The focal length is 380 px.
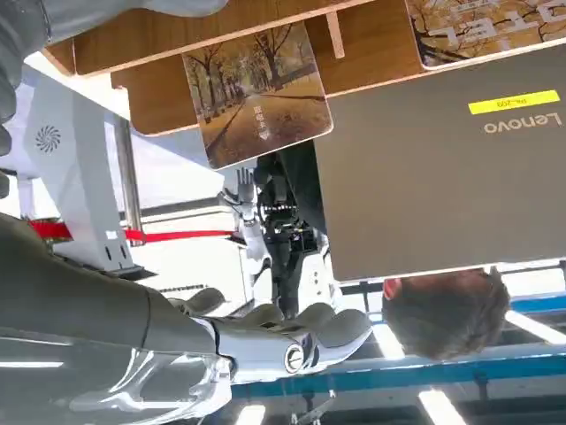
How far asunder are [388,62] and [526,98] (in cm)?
24.6

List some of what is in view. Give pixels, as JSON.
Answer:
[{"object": "card", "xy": [256, 94]}]

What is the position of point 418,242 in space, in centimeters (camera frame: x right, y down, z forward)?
(10.6, 2.3, 30.5)

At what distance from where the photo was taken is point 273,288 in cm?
186.4

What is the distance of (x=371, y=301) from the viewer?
5.130m

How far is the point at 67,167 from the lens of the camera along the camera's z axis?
1.216 metres

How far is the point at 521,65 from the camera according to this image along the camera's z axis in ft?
1.141

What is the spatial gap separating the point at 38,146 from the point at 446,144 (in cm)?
132.6

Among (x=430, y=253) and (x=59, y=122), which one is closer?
(x=430, y=253)

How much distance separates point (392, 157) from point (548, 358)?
4.063 metres

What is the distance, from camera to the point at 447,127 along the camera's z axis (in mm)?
338

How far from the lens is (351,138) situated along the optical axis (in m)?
0.353

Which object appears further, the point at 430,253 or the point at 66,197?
the point at 66,197

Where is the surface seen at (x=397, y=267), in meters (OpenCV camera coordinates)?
(0.088, 0.043, 0.299)

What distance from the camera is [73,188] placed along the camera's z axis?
3.986 feet

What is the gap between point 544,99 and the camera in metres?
0.331

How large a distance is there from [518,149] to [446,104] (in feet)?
0.232

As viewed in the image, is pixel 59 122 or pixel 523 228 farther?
pixel 59 122
